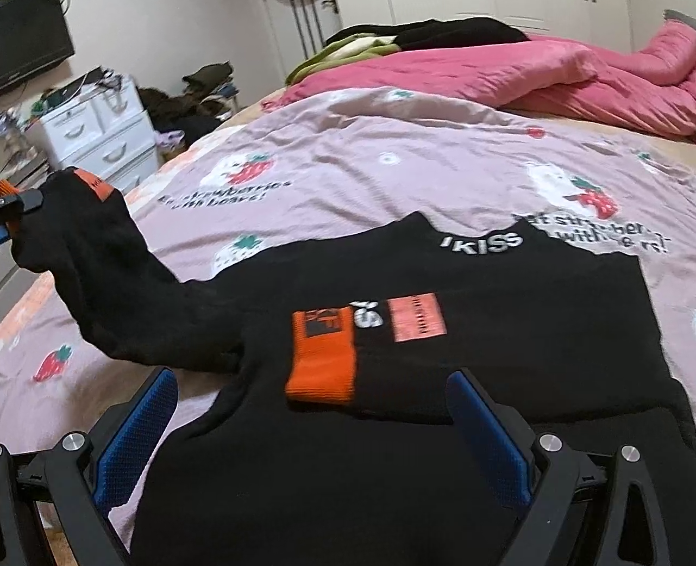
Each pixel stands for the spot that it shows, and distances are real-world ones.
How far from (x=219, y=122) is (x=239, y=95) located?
1131 millimetres

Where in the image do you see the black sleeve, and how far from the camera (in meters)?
[114, 281], 0.201 meters

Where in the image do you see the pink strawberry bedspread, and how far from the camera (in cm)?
(369, 167), 48.4 cm

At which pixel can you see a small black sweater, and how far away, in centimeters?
[505, 313], 26.4 centimeters

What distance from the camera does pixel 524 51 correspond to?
631 mm

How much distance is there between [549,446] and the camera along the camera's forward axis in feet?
0.22

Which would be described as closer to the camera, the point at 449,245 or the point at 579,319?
the point at 579,319

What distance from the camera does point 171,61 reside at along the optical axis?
5.497 feet

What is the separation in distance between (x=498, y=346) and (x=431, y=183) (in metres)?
0.28

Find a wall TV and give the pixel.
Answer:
(0, 53)

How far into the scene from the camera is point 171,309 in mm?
235

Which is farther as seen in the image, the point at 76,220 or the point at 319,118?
the point at 319,118

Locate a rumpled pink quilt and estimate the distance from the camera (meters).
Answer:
[559,80], 0.642 meters

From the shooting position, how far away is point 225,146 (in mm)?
696

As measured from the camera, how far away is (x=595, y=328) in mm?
229

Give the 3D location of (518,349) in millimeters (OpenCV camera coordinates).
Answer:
(135, 52, 235)

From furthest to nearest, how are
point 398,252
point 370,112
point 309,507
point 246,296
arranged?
point 370,112, point 398,252, point 246,296, point 309,507

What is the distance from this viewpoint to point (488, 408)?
0.290ft

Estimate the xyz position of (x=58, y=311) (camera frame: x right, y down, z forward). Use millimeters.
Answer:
(-422, 45, 351)

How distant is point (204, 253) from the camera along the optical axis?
395 mm

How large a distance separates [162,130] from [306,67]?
0.90 m

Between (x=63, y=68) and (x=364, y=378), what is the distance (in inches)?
78.59
